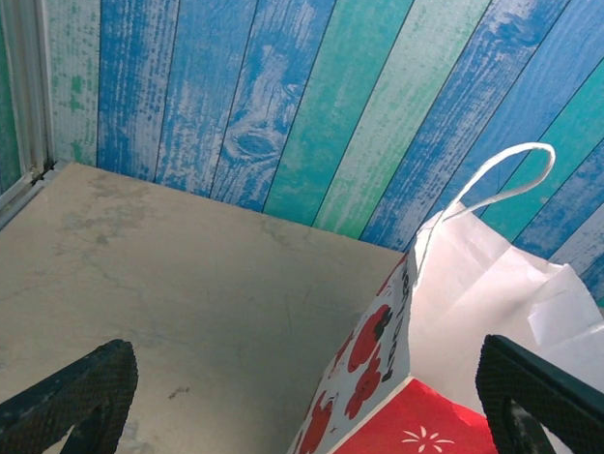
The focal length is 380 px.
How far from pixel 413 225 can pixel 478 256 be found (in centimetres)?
40.6

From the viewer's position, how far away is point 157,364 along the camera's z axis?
1.319 ft

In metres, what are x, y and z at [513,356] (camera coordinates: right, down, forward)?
(0.045, 0.028, 0.079)

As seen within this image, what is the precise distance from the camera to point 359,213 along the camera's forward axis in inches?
26.91

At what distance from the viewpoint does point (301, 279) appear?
57.0 cm

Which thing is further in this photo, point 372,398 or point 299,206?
point 299,206

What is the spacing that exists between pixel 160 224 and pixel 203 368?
23.8 cm

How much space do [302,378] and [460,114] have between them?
0.446 m

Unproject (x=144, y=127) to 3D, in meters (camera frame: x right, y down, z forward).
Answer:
(-0.245, -0.155, 0.585)

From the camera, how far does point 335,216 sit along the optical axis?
68.8 cm

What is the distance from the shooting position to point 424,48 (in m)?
0.520

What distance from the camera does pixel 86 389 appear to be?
0.075 meters

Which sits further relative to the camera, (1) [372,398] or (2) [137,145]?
(2) [137,145]

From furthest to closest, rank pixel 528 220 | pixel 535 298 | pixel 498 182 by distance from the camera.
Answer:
pixel 528 220
pixel 498 182
pixel 535 298

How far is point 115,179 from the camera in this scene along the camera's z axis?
1.965 ft

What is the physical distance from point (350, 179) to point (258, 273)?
227 mm

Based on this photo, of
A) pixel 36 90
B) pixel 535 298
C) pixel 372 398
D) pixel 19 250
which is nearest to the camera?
pixel 372 398

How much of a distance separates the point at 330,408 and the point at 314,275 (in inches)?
13.02

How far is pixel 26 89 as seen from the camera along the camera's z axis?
51.9 centimetres

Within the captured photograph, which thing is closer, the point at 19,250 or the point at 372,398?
the point at 372,398

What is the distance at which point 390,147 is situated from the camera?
23.96 inches

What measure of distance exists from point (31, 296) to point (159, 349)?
0.152 meters

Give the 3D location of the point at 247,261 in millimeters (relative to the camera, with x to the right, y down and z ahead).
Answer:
(-80, 51, 561)
